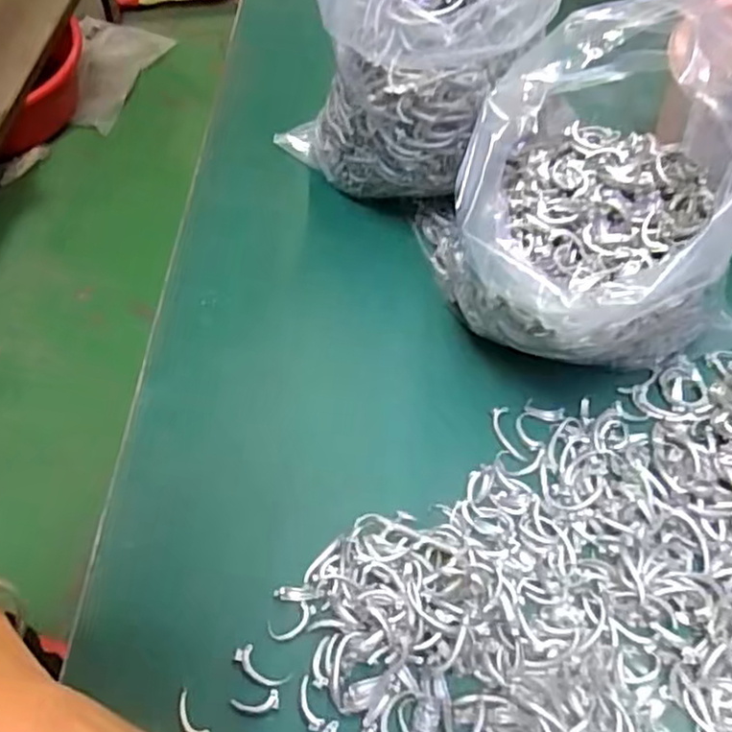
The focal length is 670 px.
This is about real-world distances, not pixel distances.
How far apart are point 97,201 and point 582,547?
4.100ft

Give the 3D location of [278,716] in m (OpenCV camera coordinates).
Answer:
(-0.037, 0.141, 0.282)

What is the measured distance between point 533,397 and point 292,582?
157mm

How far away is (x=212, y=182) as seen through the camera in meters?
0.428

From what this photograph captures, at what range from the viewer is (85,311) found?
1205 mm

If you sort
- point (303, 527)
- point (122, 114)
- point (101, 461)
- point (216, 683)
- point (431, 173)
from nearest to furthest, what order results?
point (216, 683) < point (303, 527) < point (431, 173) < point (101, 461) < point (122, 114)

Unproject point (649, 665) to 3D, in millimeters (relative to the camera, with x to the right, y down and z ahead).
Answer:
(117, 124, 310)

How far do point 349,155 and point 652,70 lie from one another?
161 mm

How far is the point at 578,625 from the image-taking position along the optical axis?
12.30 inches

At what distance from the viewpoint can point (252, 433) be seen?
0.344 metres

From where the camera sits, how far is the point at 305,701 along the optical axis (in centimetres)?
28.6

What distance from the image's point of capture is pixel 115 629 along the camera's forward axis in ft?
0.941

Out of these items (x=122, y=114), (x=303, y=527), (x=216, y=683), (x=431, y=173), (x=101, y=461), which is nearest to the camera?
(x=216, y=683)

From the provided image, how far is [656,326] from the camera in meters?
0.334

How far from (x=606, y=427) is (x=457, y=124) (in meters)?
0.172

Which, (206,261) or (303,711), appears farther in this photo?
(206,261)

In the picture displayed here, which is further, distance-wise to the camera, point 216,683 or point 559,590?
point 559,590

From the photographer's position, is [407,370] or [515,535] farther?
[407,370]

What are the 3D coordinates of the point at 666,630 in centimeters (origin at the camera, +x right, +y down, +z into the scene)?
(12.7, 11.3, 31.8)

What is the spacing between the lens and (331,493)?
32.9 centimetres

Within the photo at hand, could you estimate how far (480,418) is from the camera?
1.194ft

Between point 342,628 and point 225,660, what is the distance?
0.168ft

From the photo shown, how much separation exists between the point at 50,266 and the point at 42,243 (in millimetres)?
59
